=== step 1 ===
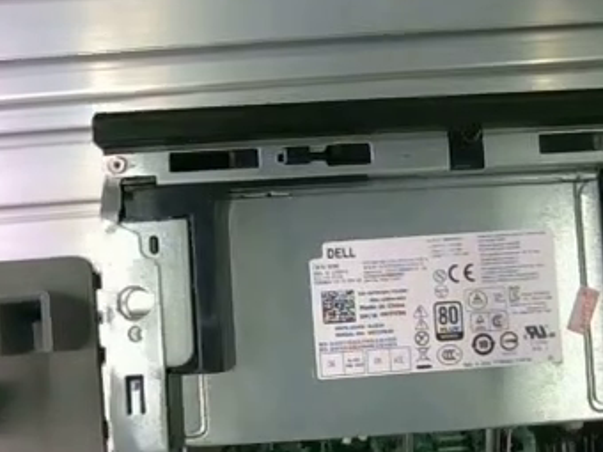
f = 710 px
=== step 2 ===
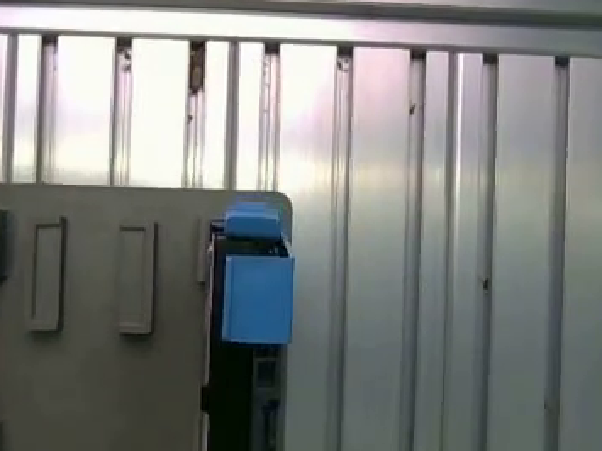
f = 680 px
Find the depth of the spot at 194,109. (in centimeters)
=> 36.6 centimetres.
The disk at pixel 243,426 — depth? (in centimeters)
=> 20.3 centimetres.
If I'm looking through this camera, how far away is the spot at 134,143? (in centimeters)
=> 35.7 centimetres.
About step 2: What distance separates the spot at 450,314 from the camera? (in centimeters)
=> 37.6 centimetres.
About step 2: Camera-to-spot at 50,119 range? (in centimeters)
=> 35.5 centimetres.
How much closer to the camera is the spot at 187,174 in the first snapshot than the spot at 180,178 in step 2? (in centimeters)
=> 14.4 centimetres.
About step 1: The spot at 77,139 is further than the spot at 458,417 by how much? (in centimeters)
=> 17.2 centimetres.
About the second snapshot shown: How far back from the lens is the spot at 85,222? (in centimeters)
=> 34.2 centimetres.
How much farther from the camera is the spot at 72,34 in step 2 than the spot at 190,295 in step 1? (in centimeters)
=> 15.1 centimetres.
